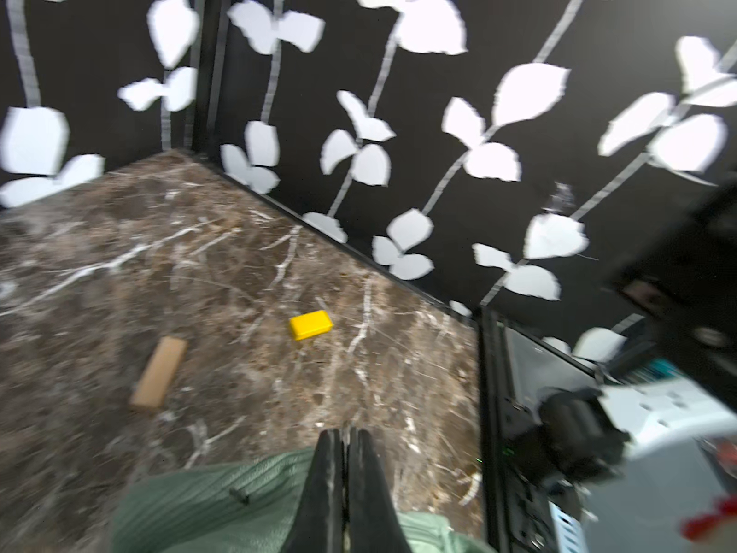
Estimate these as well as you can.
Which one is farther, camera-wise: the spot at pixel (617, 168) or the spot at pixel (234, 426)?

spot at pixel (617, 168)

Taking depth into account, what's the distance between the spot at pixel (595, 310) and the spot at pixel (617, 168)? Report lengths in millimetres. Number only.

273

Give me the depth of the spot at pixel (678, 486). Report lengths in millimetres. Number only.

608

